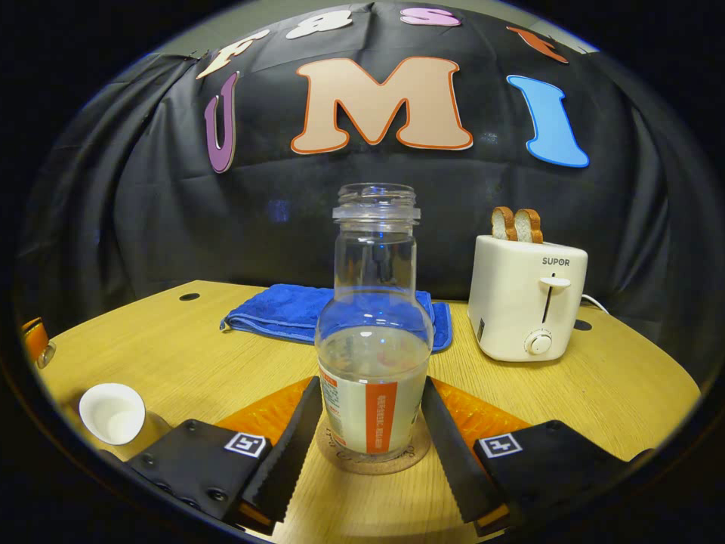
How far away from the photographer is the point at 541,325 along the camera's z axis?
0.669ft

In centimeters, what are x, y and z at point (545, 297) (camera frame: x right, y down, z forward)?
(18.9, 2.8, 19.9)

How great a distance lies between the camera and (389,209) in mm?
91

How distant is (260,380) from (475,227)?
43.7 cm

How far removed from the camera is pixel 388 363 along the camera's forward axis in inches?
3.62

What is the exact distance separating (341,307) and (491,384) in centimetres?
20.9

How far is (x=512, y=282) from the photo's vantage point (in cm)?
21.8

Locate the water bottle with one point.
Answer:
(373, 332)

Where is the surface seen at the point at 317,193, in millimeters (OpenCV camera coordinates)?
(-93, -182, 466)

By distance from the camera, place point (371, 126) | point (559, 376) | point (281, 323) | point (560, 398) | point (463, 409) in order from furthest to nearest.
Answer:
point (371, 126) → point (281, 323) → point (559, 376) → point (560, 398) → point (463, 409)

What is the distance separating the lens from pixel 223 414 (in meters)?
0.157

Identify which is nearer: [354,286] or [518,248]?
[354,286]

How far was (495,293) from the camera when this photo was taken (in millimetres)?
238

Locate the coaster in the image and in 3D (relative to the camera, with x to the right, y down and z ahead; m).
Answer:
(372, 457), at (0.004, 0.133, 0.112)

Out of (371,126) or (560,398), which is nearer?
(560,398)

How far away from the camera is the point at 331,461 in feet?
0.387

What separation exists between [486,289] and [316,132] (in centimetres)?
46.2

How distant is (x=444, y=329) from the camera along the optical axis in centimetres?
31.1

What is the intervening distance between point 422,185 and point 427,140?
10.2cm
